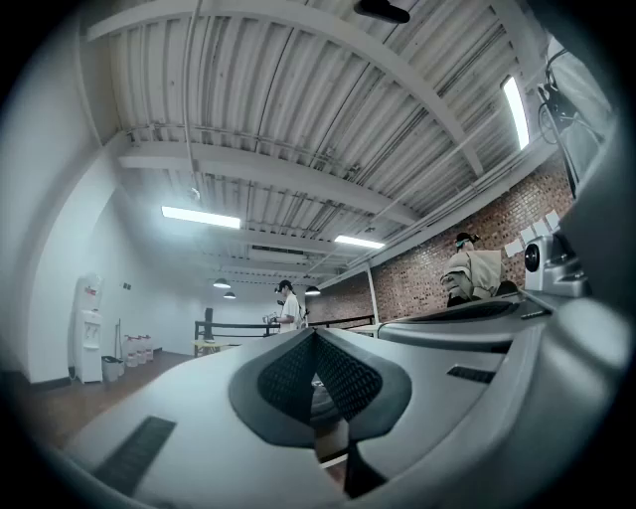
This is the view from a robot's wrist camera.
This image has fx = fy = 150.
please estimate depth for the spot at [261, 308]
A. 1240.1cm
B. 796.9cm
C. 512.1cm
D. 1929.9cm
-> C
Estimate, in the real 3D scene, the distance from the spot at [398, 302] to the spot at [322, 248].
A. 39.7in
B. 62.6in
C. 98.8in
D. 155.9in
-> C
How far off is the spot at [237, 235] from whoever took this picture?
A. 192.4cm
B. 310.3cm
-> B
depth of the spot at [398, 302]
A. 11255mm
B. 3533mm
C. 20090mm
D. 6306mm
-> B
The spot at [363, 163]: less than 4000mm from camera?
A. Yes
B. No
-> A
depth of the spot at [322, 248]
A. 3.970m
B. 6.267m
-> A
